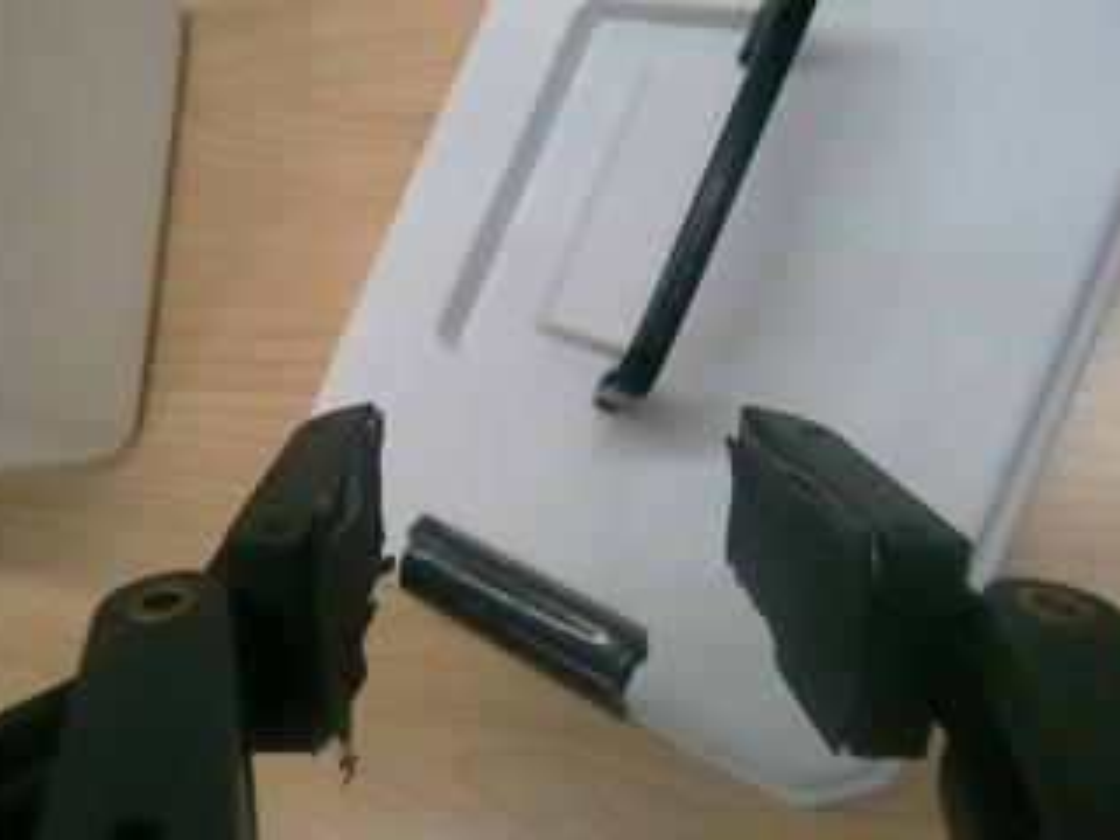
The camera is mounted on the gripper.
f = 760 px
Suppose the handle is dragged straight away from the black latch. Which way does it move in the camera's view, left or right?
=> Right.
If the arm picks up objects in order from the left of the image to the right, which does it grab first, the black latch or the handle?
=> The black latch.
